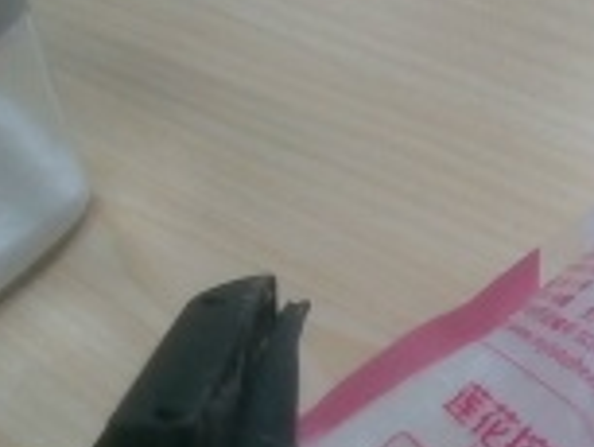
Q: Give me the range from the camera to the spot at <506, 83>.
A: 29.8 centimeters
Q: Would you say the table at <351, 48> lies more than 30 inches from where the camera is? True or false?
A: false
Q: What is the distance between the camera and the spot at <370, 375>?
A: 17.0 centimeters
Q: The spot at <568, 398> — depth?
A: 14.0 centimeters
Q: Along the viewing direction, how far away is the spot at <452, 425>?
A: 14.6 centimeters
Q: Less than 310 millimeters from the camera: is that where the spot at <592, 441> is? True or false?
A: true
